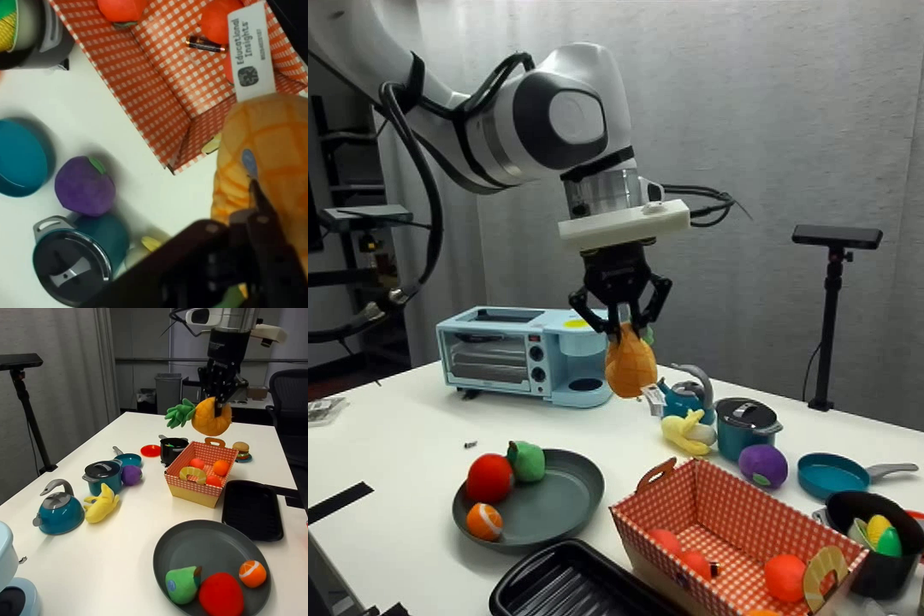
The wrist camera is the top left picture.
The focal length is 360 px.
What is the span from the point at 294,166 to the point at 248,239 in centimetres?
4.7

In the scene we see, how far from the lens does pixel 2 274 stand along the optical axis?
0.66 m

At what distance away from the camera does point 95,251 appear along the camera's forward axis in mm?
483

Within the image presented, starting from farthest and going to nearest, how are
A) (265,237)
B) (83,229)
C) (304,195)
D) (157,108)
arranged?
1. (83,229)
2. (157,108)
3. (304,195)
4. (265,237)

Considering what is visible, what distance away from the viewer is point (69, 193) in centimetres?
49.3

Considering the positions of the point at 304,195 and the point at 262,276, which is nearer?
the point at 262,276

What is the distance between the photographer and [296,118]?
159 millimetres

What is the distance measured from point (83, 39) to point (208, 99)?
0.539ft

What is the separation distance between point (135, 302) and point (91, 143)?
450mm

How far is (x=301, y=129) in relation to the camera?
0.508ft

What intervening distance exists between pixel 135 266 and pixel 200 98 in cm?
37.9

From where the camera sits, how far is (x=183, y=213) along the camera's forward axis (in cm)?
52.6

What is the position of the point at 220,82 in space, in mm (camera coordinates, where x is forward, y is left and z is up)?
(446, -84, 91)

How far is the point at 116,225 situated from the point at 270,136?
15.93 inches

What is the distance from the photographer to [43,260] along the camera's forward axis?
505mm

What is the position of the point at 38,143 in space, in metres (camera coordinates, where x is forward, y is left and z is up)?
(0.520, 0.153, 0.013)

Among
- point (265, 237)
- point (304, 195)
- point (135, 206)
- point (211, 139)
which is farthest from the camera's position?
point (135, 206)

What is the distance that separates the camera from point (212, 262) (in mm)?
113

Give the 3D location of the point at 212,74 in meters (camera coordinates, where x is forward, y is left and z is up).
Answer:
(0.446, -0.074, 0.101)

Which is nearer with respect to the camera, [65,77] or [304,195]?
[304,195]

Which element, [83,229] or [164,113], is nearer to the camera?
[164,113]

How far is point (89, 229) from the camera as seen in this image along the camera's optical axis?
0.50 metres

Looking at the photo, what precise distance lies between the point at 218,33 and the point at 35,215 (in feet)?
1.31
